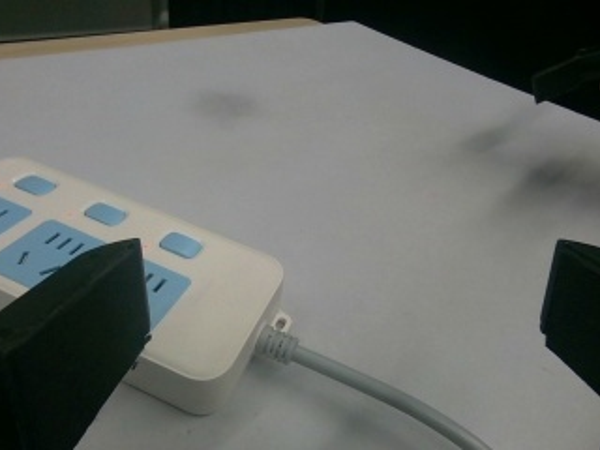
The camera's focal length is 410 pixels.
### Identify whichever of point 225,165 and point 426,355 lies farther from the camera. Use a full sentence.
Between point 225,165 and point 426,355, the one lying at greater depth is point 225,165.

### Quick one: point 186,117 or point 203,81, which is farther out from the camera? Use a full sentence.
In terms of distance to the camera, between point 203,81 and point 186,117 the larger belongs to point 203,81.

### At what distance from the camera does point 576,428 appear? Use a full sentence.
The distance from the camera to point 576,428 comes out to 18.3 cm.

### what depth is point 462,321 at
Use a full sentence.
Relative to the camera, point 462,321 sits at a depth of 22.1 cm.

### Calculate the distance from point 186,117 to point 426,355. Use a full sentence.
Point 186,117 and point 426,355 sit about 26.2 cm from each other.

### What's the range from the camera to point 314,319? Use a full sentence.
Point 314,319 sits 20.6 cm from the camera.

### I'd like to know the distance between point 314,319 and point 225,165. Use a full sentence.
From point 314,319 to point 225,165 it is 14.2 cm.

